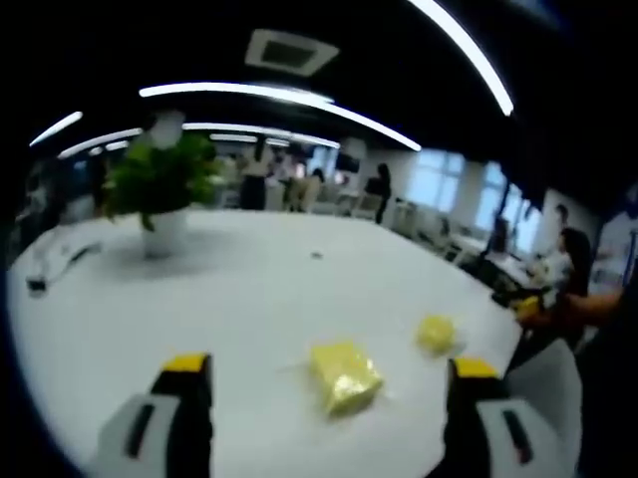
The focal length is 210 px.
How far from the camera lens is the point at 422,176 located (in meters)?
4.59

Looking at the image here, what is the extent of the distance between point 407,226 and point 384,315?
14.819 ft

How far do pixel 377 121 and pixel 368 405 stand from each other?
4846 millimetres

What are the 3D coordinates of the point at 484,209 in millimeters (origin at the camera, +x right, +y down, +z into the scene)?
(3276, -1061, 3414)

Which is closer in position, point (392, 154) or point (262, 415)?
point (262, 415)

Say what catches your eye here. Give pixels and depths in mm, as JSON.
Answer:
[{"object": "yellow block", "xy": [344, 376], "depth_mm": 222}]

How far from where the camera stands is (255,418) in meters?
0.18

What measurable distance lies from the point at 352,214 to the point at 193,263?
9.435 feet

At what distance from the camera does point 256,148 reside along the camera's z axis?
2348 millimetres

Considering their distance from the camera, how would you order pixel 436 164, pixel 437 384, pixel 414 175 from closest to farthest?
1. pixel 437 384
2. pixel 436 164
3. pixel 414 175

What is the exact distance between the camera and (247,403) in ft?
0.63

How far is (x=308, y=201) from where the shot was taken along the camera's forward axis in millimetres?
2713

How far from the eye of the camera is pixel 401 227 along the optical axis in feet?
14.95

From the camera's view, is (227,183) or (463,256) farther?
(227,183)

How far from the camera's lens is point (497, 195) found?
123.47 inches

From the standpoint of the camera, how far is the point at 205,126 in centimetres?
403.1

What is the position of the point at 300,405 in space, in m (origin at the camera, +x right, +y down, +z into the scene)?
(-0.036, 0.179, 0.209)

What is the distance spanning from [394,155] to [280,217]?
5402 millimetres
